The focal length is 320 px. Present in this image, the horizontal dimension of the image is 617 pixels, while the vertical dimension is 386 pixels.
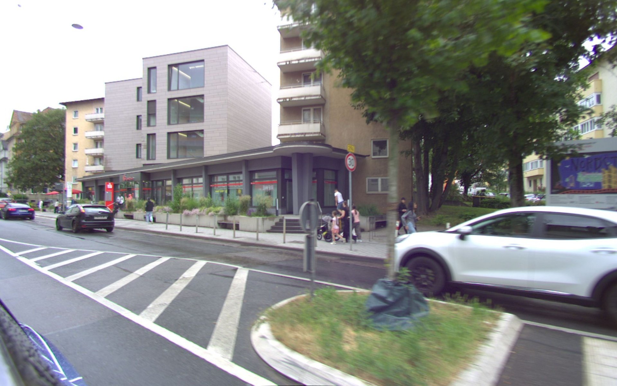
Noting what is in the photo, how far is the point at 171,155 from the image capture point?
3471 cm

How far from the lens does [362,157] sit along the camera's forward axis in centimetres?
2319

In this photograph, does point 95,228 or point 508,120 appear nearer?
point 508,120

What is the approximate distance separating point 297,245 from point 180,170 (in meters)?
21.2

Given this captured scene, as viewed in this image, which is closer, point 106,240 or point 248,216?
point 106,240

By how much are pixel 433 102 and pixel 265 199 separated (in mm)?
14174

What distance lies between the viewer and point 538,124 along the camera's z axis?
8.88 m

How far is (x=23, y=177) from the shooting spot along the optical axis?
2135 inches

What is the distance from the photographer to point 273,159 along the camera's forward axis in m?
21.7

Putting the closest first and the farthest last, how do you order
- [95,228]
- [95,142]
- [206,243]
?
1. [206,243]
2. [95,228]
3. [95,142]

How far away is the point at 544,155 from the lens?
918cm

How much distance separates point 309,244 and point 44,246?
9.13 m

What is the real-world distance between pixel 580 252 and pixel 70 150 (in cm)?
6724

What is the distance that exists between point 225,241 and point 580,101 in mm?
12148

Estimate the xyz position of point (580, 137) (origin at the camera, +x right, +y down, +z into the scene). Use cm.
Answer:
(827, -157, 958)

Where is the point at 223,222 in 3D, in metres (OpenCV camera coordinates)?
(-4.57, 1.70, 18.20)

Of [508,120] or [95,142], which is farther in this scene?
[95,142]

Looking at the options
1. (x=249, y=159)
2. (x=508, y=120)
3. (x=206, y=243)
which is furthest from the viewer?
(x=249, y=159)

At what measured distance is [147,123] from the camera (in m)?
34.7

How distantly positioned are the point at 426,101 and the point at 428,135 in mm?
16655

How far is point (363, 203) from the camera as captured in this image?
77.5ft

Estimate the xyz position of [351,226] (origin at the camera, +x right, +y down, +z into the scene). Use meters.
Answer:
(1.79, 1.26, 12.05)

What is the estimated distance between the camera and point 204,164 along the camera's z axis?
25866 mm
